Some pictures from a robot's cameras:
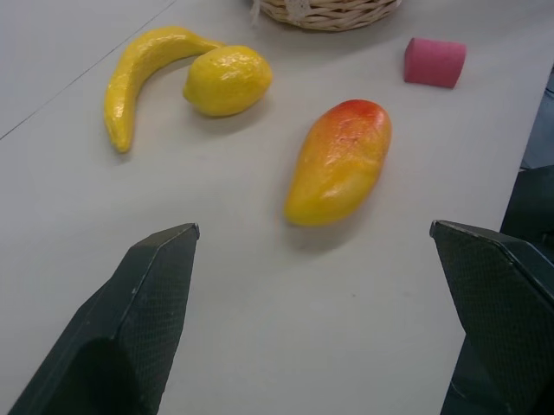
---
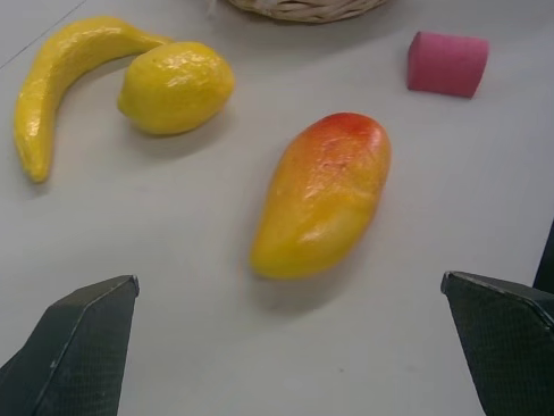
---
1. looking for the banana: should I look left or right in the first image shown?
left
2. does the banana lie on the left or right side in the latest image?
left
